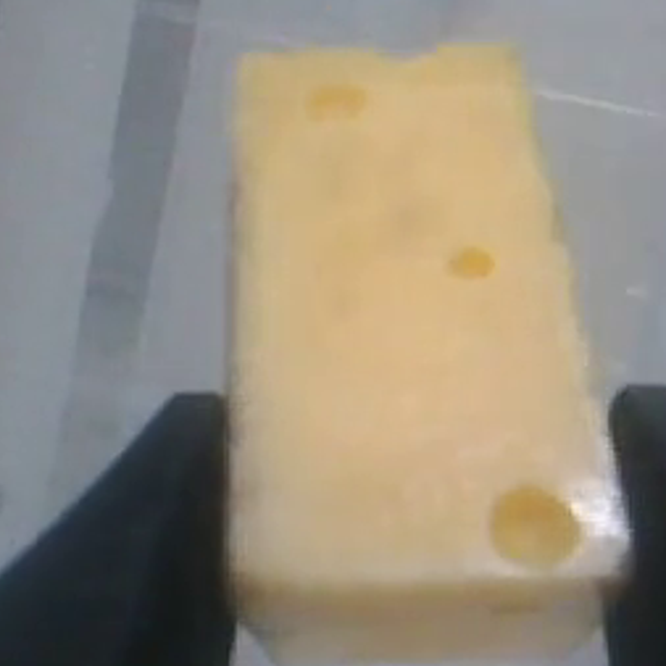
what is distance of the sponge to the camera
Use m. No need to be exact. 0.12m
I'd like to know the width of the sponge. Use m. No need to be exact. 0.03m
